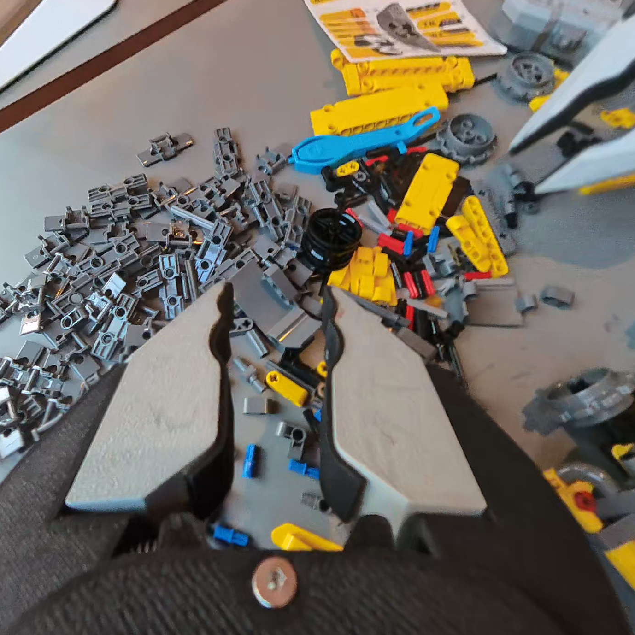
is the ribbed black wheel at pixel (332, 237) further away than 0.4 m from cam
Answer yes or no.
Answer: no
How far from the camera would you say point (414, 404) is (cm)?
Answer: Maybe 8.5 cm.
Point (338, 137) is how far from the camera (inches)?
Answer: Somewhere near 10.1 in.
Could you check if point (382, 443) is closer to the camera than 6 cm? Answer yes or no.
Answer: no
